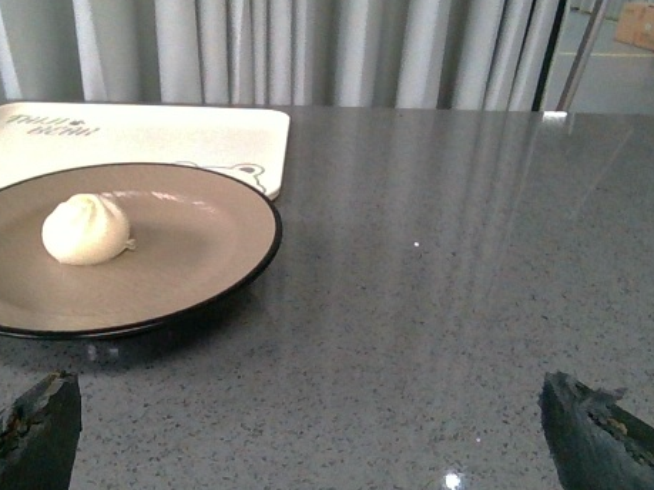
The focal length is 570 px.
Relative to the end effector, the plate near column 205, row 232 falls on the left.
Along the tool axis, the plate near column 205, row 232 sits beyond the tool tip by 289 mm.
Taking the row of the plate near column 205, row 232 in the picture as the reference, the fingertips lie below it.
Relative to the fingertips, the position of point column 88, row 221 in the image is higher.
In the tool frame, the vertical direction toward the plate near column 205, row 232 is down.
